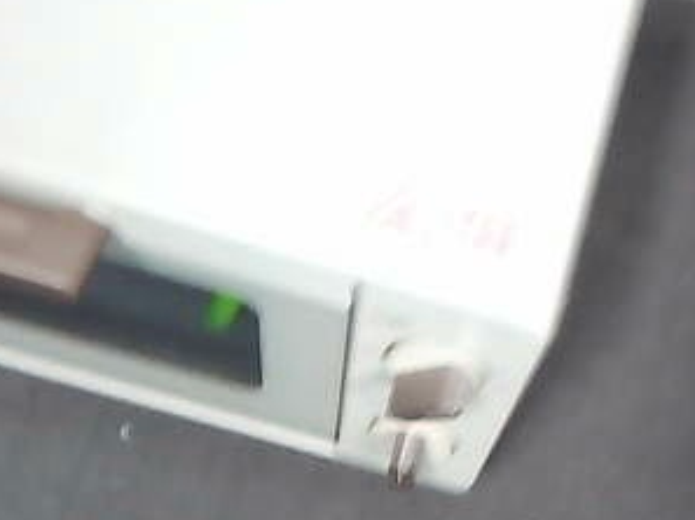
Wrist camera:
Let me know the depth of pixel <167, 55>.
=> Close to 36.2 cm.
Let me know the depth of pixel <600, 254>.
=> Close to 57.7 cm.
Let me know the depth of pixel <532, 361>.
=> Close to 34.6 cm.
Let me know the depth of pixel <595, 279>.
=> Close to 56.9 cm.
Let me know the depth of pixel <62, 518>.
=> Close to 48.9 cm.
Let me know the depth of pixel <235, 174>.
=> Close to 34.2 cm.
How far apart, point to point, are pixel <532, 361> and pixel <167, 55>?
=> roughly 15.5 cm
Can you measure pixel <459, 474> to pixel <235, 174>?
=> Close to 18.9 cm.
